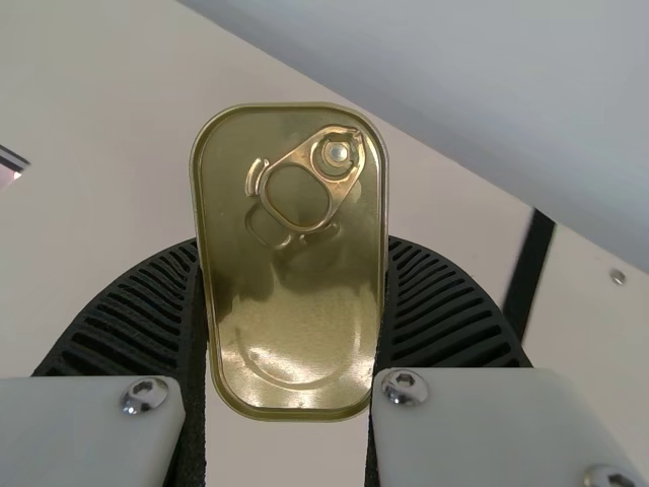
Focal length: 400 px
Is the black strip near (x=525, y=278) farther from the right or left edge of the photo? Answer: left
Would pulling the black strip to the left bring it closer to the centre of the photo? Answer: yes
